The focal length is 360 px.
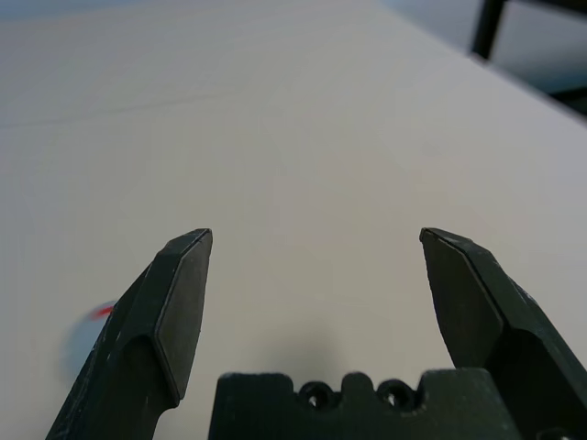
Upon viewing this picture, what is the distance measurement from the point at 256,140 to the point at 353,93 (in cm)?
13.7

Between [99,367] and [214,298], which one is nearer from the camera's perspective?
[99,367]

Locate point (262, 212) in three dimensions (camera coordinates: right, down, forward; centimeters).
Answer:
(-1.9, -0.5, 27.7)

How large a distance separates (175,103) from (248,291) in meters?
0.306

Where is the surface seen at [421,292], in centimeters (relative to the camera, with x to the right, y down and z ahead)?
(7.9, 4.4, 21.3)

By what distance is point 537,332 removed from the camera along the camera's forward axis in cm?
7.4

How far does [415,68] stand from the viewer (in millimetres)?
449

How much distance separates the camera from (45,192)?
0.326 meters

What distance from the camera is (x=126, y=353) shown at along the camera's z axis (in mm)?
74

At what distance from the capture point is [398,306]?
207 mm

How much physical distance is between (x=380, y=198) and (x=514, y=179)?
10.7cm

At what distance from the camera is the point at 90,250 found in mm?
264

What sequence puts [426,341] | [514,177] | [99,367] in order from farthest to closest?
[514,177]
[426,341]
[99,367]

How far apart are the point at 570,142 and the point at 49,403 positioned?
16.41 inches

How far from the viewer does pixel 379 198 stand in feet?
0.908

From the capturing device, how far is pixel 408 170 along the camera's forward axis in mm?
299

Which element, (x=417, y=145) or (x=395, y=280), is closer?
(x=395, y=280)

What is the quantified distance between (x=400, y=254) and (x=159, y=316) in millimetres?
186

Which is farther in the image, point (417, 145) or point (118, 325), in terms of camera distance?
point (417, 145)

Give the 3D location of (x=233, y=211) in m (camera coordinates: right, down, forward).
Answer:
(-0.041, -0.006, 0.281)

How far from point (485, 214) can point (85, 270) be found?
0.282 meters

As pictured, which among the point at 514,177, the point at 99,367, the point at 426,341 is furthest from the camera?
the point at 514,177

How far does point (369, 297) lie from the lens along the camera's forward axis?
0.214 m
